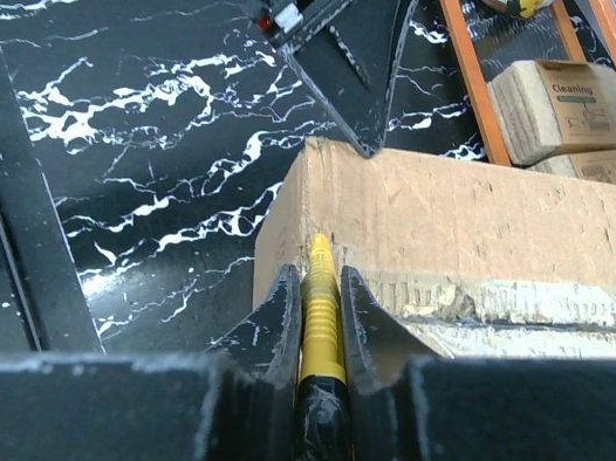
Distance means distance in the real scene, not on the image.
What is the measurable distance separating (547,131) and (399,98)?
155 millimetres

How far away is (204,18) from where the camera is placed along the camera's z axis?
0.465 meters

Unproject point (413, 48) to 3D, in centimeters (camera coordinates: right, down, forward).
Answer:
(12.3, -21.2, 52.2)

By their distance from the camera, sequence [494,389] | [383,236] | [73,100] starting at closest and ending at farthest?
[494,389], [383,236], [73,100]

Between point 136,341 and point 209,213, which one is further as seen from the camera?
point 209,213

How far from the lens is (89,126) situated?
40.4 cm

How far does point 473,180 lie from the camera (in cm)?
25.5

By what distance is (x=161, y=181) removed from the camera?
405 millimetres

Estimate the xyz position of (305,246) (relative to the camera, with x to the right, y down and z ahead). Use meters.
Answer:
(-0.001, 0.007, 0.219)

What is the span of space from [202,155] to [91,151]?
0.300ft

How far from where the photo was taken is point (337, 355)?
0.104 meters

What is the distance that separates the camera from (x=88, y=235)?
0.378 meters

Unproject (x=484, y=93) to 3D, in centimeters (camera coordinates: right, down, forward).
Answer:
(19.5, -15.2, 49.4)

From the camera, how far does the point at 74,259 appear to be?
371 mm

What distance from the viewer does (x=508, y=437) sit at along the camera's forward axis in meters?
0.031

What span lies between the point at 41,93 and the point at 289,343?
41.4cm

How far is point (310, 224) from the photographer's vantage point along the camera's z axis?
0.729ft

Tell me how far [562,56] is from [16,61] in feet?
1.989

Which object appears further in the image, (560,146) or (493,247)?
(560,146)

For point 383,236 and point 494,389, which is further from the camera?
point 383,236

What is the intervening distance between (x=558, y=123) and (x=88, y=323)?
462 mm

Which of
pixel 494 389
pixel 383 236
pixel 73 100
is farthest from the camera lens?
pixel 73 100
